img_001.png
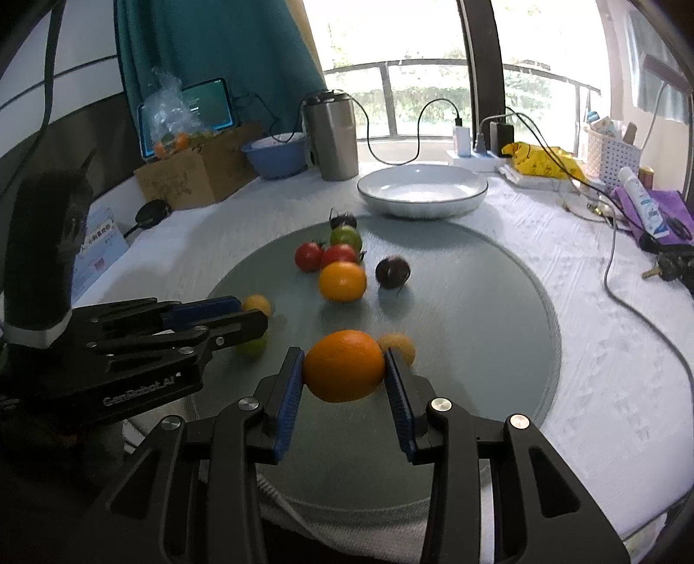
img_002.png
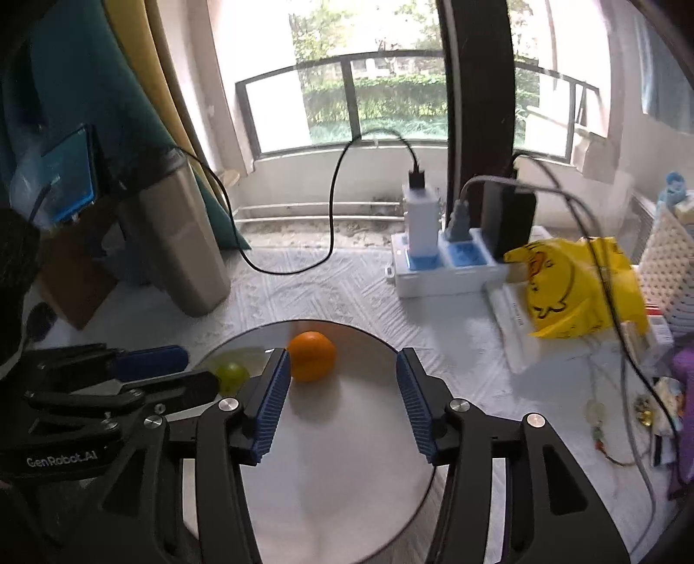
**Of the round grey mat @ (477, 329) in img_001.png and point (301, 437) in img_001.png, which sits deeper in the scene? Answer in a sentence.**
Between the round grey mat @ (477, 329) in img_001.png and point (301, 437) in img_001.png, the greater distance from the camera belongs to the round grey mat @ (477, 329) in img_001.png.

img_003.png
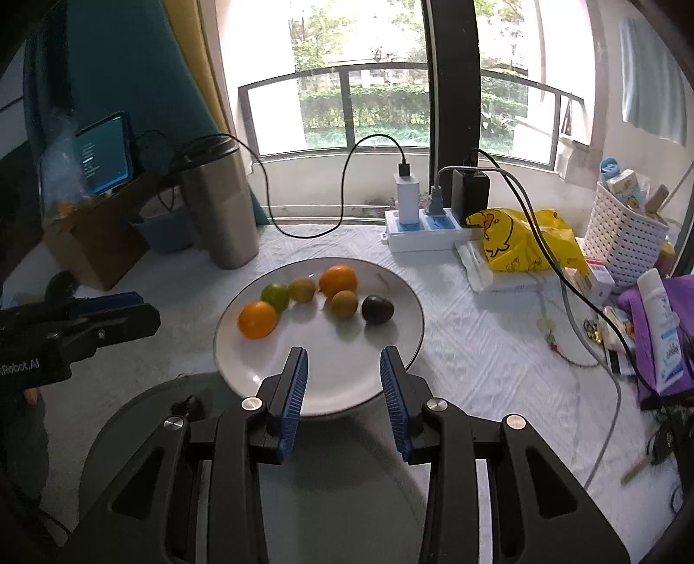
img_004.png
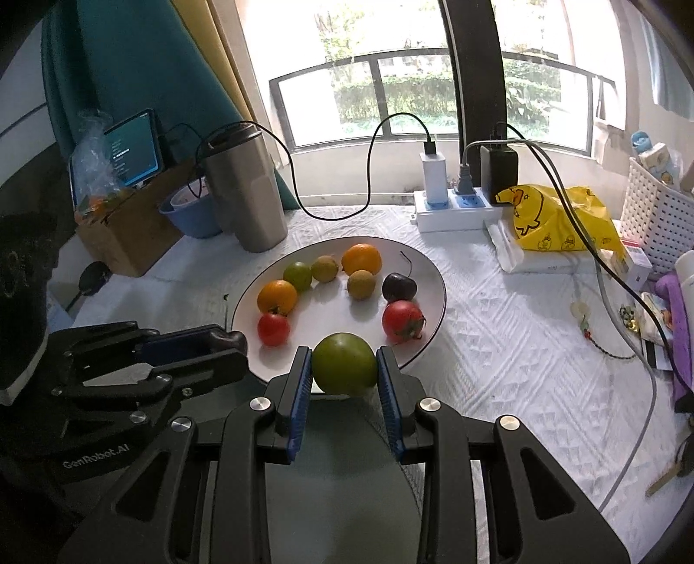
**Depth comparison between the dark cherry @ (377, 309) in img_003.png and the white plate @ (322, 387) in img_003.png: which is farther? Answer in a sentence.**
Between the dark cherry @ (377, 309) in img_003.png and the white plate @ (322, 387) in img_003.png, the greater distance from the camera belongs to the dark cherry.

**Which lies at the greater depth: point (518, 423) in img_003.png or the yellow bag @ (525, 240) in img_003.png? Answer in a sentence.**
Between the yellow bag @ (525, 240) in img_003.png and point (518, 423) in img_003.png, the one that lies farther from the camera is the yellow bag @ (525, 240) in img_003.png.

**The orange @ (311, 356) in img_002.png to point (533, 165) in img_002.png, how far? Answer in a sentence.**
The real-world distance between the orange @ (311, 356) in img_002.png and point (533, 165) in img_002.png is approximately 1857 mm.

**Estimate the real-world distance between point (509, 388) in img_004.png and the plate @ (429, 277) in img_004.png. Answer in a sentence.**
The 3D distance between point (509, 388) in img_004.png and the plate @ (429, 277) in img_004.png comes to 109 mm.

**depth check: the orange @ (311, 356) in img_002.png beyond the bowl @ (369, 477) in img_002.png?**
yes

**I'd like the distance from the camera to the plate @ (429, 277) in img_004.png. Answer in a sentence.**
The depth of the plate @ (429, 277) in img_004.png is 212 mm.

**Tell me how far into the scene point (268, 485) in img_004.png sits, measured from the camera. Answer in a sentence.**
The camera is separated from point (268, 485) in img_004.png by 131 mm.

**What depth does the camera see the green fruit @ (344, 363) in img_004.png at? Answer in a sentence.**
In camera coordinates, the green fruit @ (344, 363) in img_004.png has a depth of 107 mm.

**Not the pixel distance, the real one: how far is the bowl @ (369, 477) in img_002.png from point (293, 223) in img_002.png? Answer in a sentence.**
The distance separating the bowl @ (369, 477) in img_002.png and point (293, 223) in img_002.png is roughly 1837 mm.

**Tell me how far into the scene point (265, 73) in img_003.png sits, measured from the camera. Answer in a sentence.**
From where the picture was taken, point (265, 73) in img_003.png is about 1397 mm away.

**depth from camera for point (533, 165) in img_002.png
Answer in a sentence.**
The camera's distance to point (533, 165) in img_002.png comes out to 1282 mm.

